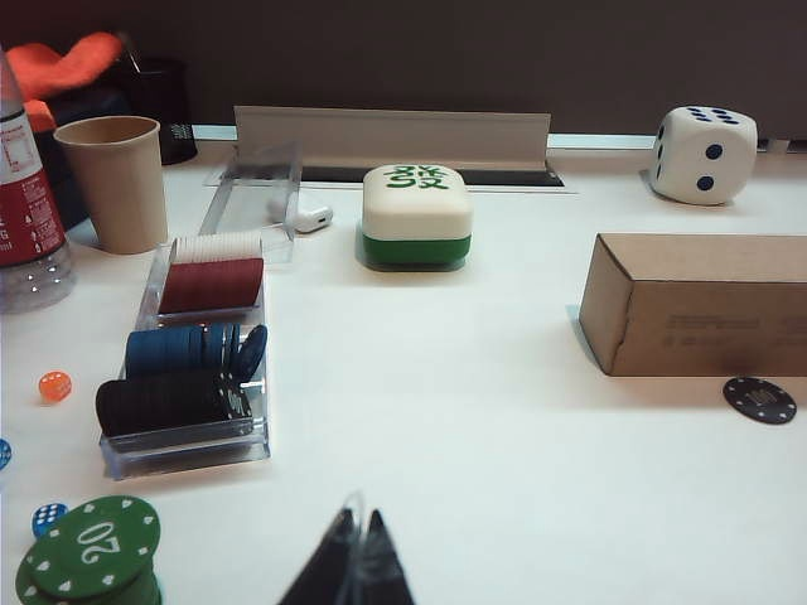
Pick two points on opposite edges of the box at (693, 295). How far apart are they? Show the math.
Physical size ~ 8.9 cm
Endpoints: (693, 235), (693, 374)
Size in pixels = 374 - 235 = 139 px
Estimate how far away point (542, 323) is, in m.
0.400
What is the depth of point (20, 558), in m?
0.240
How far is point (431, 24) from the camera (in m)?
0.648
